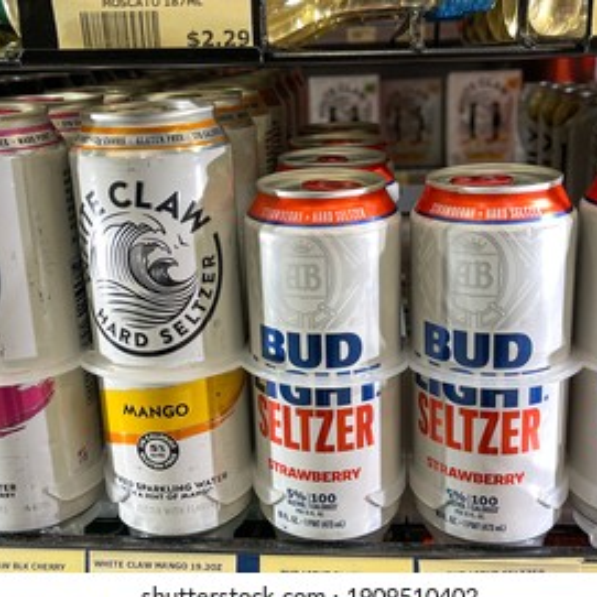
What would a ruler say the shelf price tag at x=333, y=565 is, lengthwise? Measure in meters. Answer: 0.065 m
